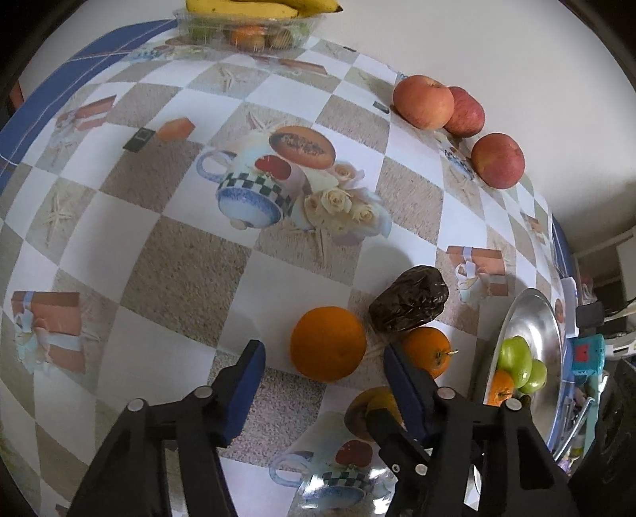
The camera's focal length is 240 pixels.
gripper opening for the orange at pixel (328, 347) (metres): 0.038
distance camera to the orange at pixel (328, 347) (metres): 0.110
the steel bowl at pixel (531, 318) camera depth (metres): 0.213
